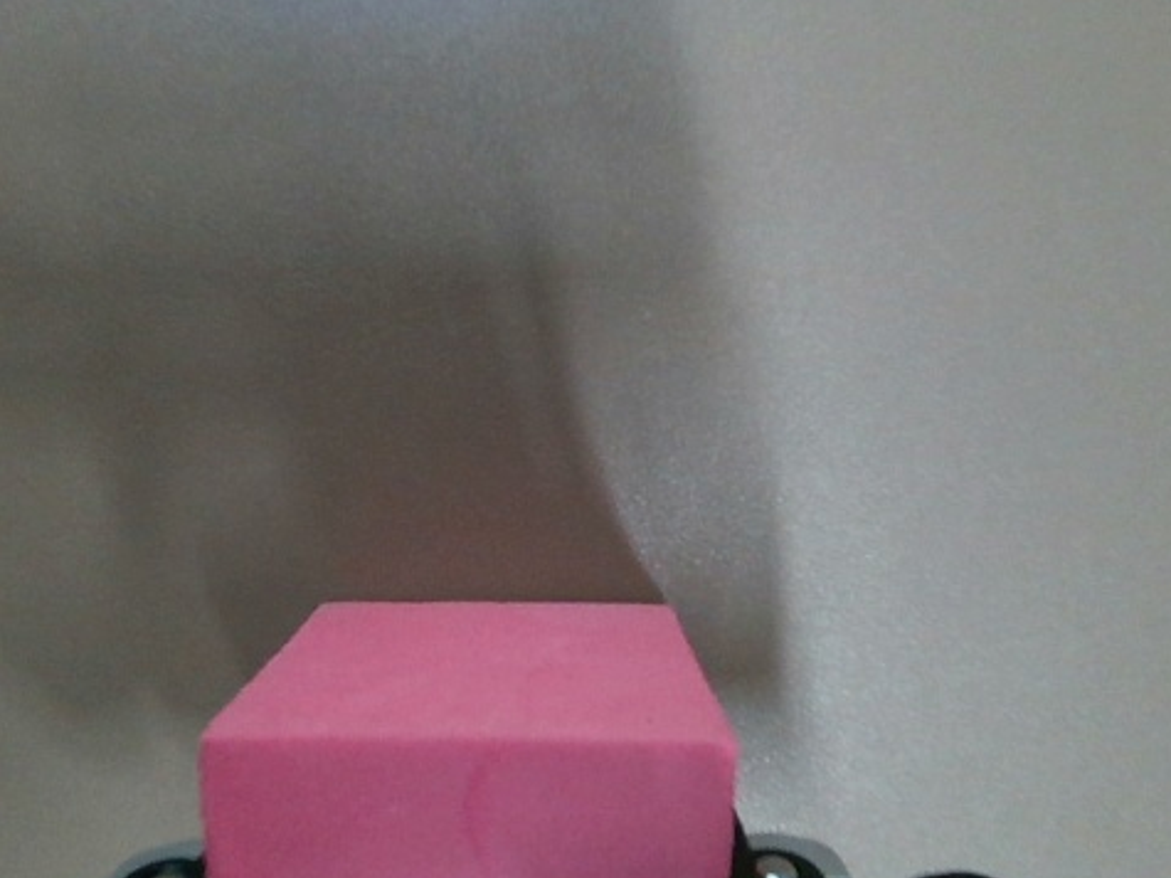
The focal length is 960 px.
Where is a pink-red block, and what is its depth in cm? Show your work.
Pixel: (469, 797)
Opposite edges: (205, 811), (730, 811)
Span in pixels = 730 - 205 = 525 px
Actual span ≈ 5.8 cm
Depth = focal length * actual span / span in pixels = 960 * 5.8 / 525 = 10.6 cm
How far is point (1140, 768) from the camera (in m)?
0.165
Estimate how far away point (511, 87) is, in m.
0.154
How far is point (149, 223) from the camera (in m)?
0.155
